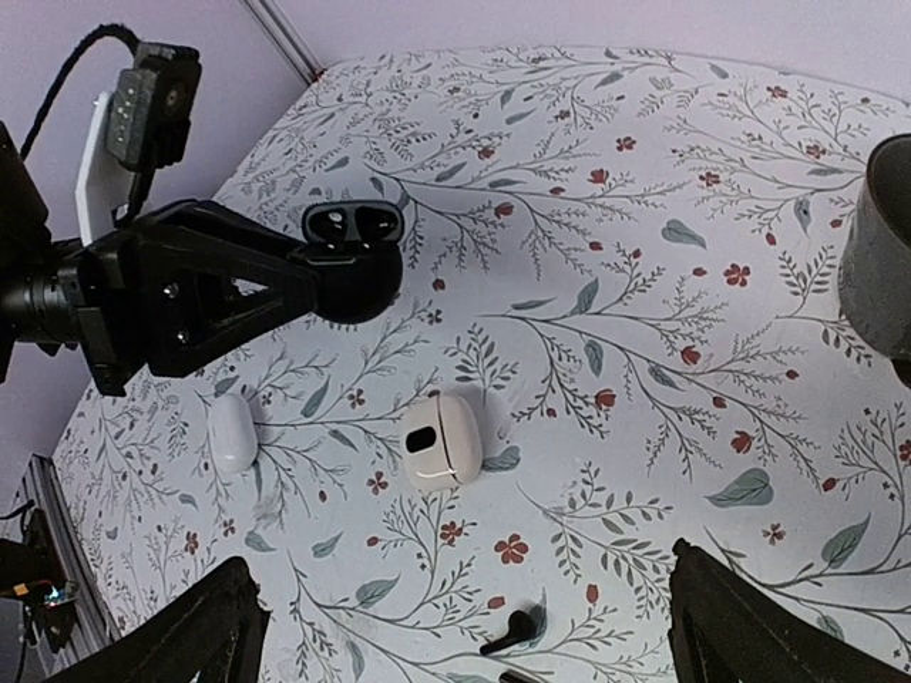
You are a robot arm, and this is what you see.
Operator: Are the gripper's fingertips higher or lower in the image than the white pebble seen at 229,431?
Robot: The gripper's fingertips are lower in the image.
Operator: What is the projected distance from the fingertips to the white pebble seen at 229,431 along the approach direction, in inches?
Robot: 8.0 in ahead.
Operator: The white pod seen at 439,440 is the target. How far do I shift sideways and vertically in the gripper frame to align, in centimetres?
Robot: The alignment correction needed for the white pod seen at 439,440 in the gripper's frame is 1.0 cm to the left and 7.0 cm down.
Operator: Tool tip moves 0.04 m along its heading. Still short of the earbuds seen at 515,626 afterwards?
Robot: Yes.
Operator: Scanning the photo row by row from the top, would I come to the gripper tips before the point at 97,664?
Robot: Yes.
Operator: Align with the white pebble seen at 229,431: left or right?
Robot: For the white pebble seen at 229,431, it's left.
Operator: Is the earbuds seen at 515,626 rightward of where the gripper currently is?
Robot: Yes.
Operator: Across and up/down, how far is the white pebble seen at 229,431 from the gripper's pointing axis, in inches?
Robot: You'd move 6.6 in to the left and 4.4 in down.
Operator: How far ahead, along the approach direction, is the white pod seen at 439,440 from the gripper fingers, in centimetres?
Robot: 14.4 cm along the approach axis.
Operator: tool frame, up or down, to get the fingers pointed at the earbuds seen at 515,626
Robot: In the end effector's frame, pointing straight at the earbuds seen at 515,626 requires the gripper to move down.
